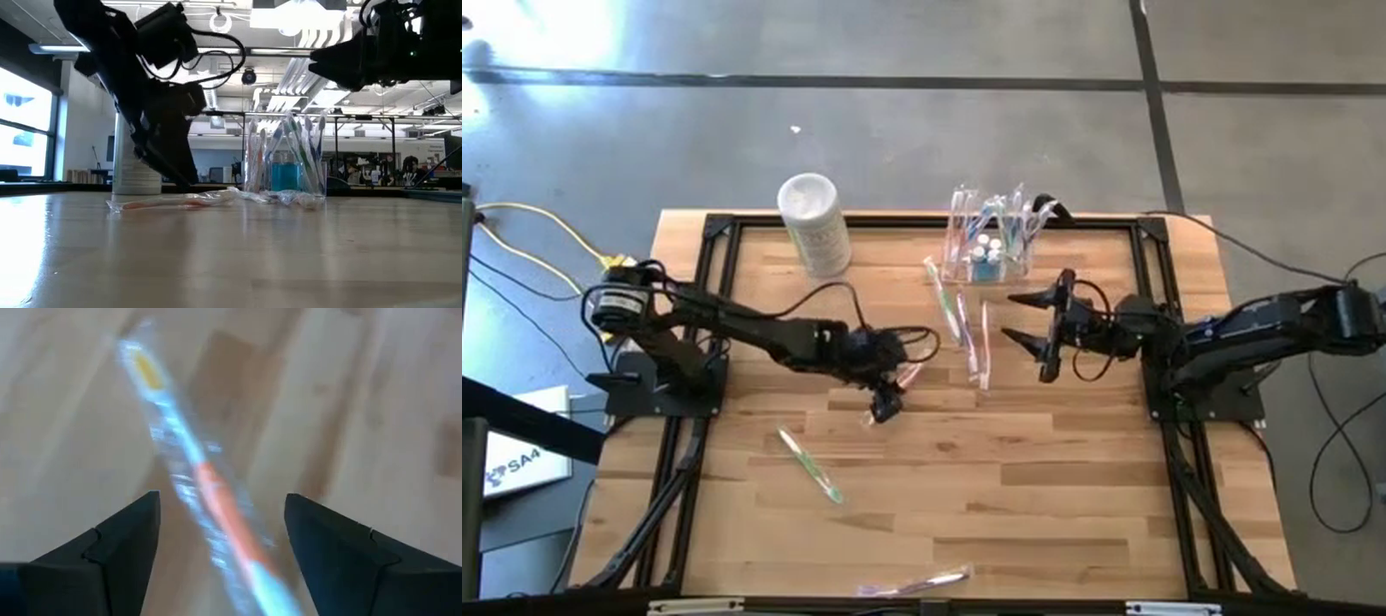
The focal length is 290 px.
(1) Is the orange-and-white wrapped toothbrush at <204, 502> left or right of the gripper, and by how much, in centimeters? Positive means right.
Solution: -0.7
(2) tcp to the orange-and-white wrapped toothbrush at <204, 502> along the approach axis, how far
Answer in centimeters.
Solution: 2.2
